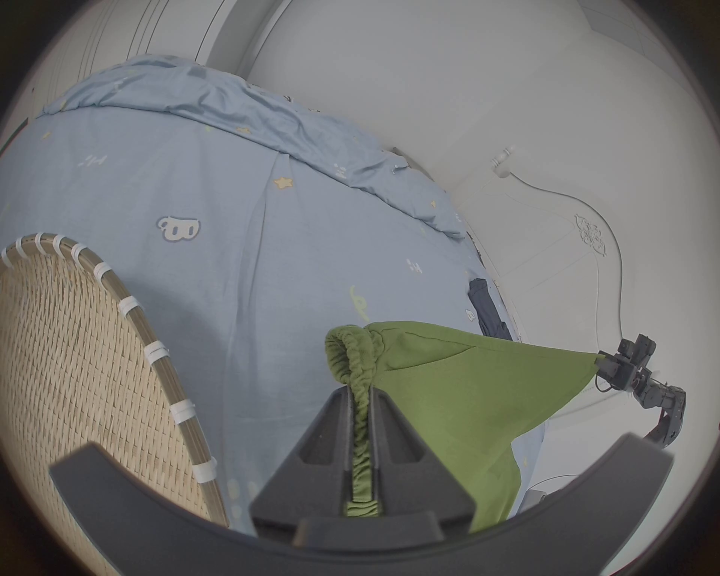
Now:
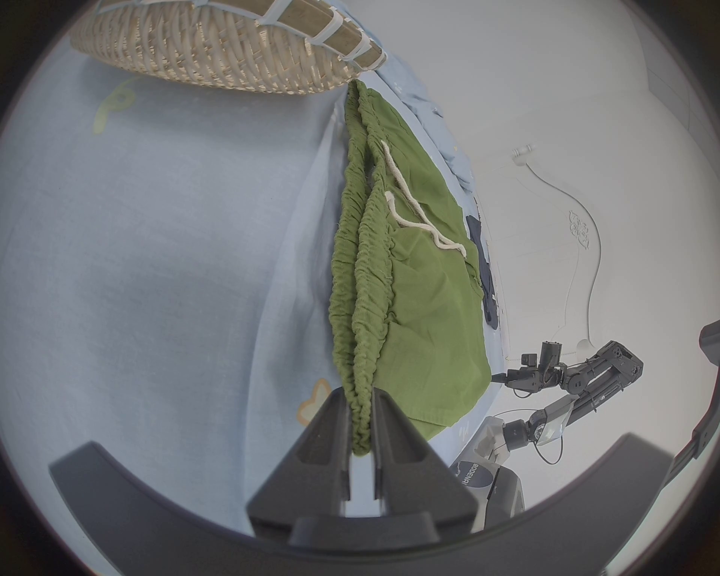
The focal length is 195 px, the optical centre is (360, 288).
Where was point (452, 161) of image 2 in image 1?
[433, 221]
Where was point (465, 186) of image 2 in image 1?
[456, 236]
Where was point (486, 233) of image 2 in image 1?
[492, 270]
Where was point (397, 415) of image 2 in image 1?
on the gripper
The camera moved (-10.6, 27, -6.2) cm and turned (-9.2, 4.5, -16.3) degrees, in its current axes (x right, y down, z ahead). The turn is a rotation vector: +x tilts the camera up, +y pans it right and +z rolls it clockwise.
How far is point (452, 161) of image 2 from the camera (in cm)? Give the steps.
Match in image 1: (433, 221)
Lens distortion: too large to triangulate
Depth ≈ 68.1 cm
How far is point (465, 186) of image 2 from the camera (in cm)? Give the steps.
Match in image 1: (456, 236)
Lens distortion: too large to triangulate
Depth ≈ 80.3 cm
